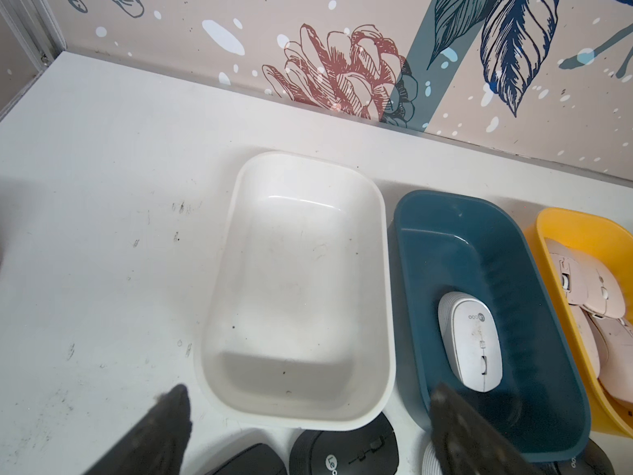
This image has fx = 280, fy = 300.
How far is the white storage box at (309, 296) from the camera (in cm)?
26.2
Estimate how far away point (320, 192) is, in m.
0.349
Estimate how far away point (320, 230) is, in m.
0.349
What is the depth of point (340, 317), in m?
0.303
